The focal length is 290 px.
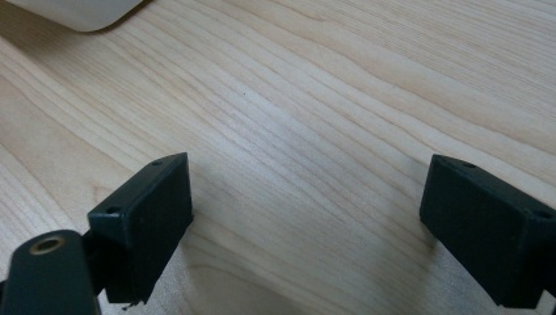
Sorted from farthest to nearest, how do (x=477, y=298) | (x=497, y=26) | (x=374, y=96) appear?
(x=497, y=26), (x=374, y=96), (x=477, y=298)

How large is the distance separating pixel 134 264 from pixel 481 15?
0.626ft

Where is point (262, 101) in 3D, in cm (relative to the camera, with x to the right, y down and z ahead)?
(-0.6, -2.4, 12.3)

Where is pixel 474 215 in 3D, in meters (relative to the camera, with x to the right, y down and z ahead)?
(0.046, 0.014, 0.066)

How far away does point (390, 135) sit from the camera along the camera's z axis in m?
0.12

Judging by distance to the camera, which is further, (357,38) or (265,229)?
(357,38)

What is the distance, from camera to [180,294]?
3.51 inches

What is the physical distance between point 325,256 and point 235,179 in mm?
42

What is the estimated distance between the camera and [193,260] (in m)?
0.09

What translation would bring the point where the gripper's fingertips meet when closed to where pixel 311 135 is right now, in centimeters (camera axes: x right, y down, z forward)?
(0.5, -1.5, 0.3)

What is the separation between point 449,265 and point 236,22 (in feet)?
0.46

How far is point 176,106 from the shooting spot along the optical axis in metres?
0.12

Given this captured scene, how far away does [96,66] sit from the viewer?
0.13 meters

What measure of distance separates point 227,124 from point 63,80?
8.1 cm

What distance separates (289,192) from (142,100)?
0.250 feet

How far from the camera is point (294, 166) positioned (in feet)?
0.36

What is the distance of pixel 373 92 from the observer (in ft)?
0.41

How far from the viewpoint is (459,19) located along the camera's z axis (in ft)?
0.48

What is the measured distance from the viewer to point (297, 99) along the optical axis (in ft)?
0.41

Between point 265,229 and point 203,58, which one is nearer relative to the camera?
point 265,229

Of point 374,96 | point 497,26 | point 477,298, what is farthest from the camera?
point 497,26

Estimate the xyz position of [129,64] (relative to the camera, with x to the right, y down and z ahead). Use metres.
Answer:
(-0.070, -0.043, 0.134)

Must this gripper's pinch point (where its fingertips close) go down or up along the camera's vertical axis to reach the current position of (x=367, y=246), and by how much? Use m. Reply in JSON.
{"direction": "down", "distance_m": 0.023}

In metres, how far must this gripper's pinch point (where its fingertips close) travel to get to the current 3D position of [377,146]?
0.03

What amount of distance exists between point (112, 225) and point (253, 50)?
10.6cm

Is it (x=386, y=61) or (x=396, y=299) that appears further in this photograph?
(x=386, y=61)

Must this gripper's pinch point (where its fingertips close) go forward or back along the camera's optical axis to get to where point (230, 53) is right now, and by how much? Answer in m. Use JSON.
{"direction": "forward", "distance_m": 0.025}
